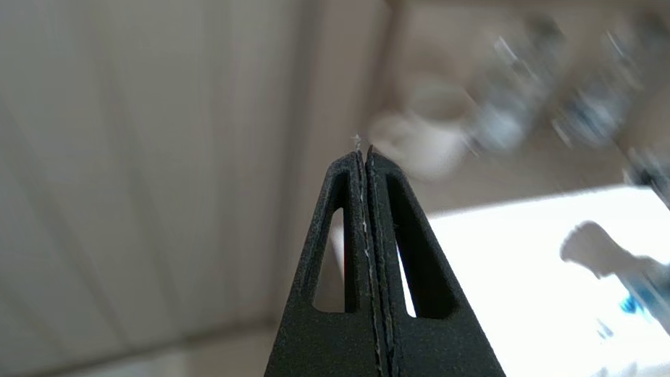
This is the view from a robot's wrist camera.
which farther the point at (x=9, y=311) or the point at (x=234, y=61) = point at (x=9, y=311)
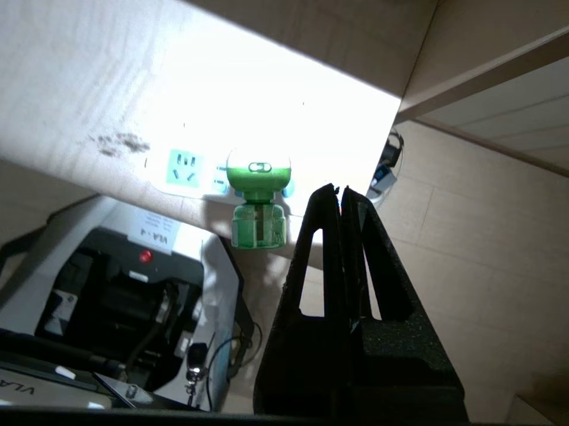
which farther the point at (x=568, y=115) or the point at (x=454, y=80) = point at (x=568, y=115)
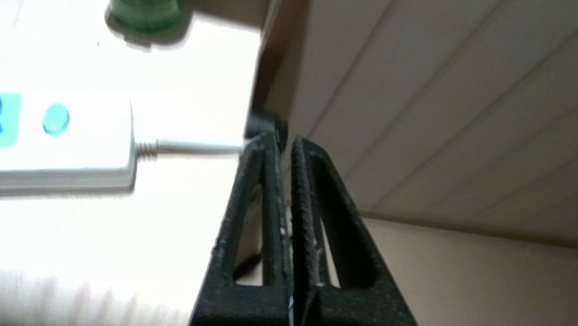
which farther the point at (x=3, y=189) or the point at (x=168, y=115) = point at (x=168, y=115)
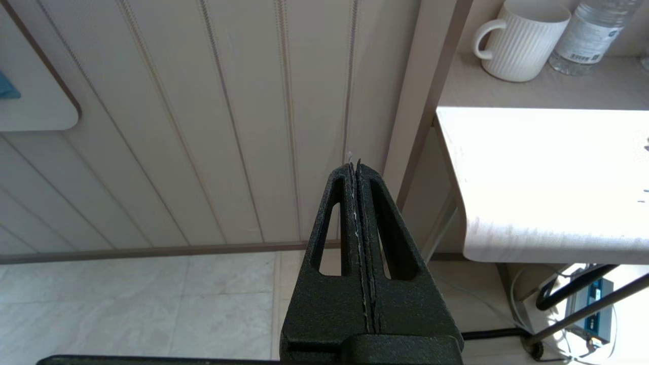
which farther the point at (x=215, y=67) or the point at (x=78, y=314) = point at (x=78, y=314)
